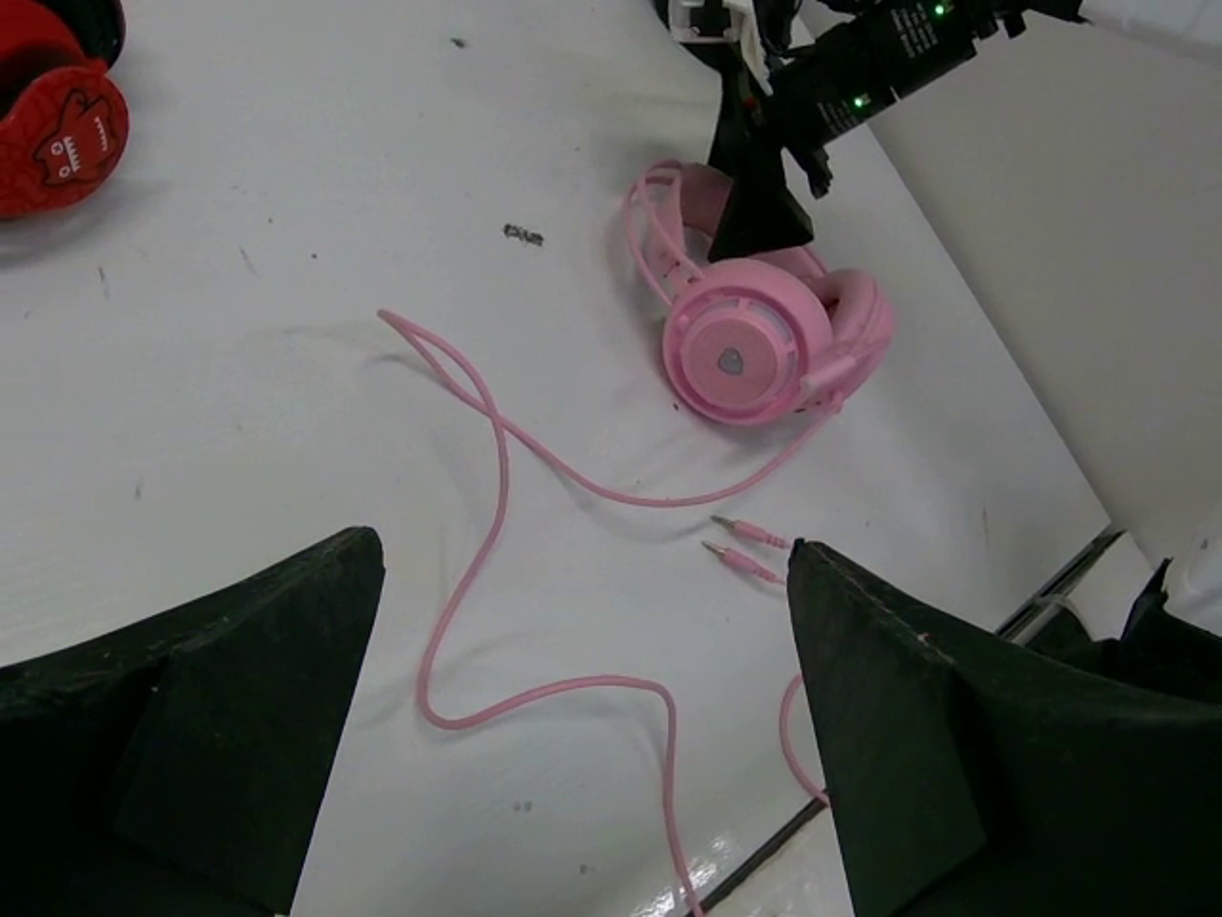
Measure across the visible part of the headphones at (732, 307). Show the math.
True span ≈ 18.9 cm
Endpoints: (629, 235), (852, 392)
Apparent span = √((852 − 629)² + (392 − 235)²) = 273 px
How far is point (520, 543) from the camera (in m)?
0.392
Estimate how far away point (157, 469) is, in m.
0.313
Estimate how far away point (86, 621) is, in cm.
27.8
